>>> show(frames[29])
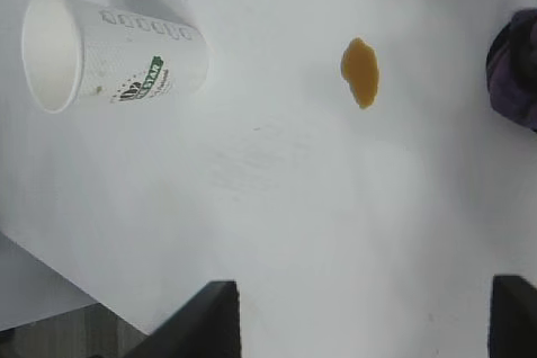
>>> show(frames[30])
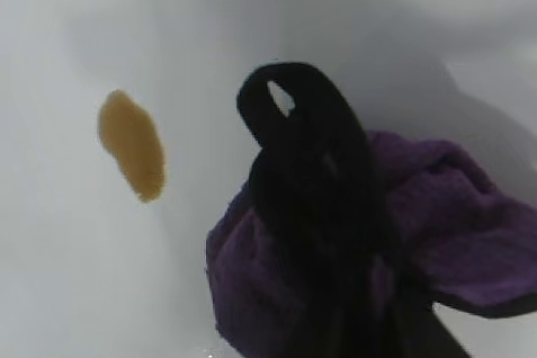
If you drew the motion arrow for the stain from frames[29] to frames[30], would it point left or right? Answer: Left
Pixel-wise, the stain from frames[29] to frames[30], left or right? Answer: Left
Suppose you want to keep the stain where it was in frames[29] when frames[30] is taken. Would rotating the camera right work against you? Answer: Yes
